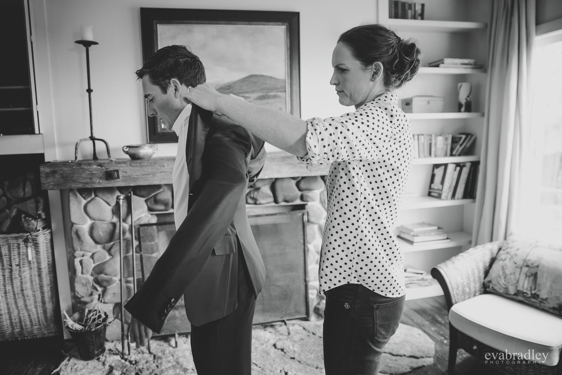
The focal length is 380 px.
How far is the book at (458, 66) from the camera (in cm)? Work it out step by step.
Edges: (438, 65), (483, 66)
True size ≈ 36.6 cm
Size in pixels = √((483 - 438)² + (66 - 65)²) = 45 px
Depth = focal length × true size / size in pixels = 380 × 36.6 / 45 = 309.1 cm
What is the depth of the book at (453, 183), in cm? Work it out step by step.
Edges: (459, 164), (449, 199)
True size ≈ 31.1 cm
Size in pixels = √((459 - 449)² + (199 - 164)²) = 36 px
Depth = focal length × true size / size in pixels = 380 × 31.1 / 36 = 328.3 cm
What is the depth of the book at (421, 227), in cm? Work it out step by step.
Edges: (400, 229), (436, 225)
True size ≈ 30.9 cm
Size in pixels = √((436 - 400)² + (229 - 225)²) = 36 px
Depth = focal length × true size / size in pixels = 380 × 30.9 / 36 = 326.2 cm
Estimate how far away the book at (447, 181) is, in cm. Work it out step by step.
Edges: (451, 163), (444, 199)
True size ≈ 31.3 cm
Size in pixels = √((451 - 444)² + (199 - 163)²) = 37 px
Depth = focal length × true size / size in pixels = 380 × 31.3 / 37 = 321.5 cm
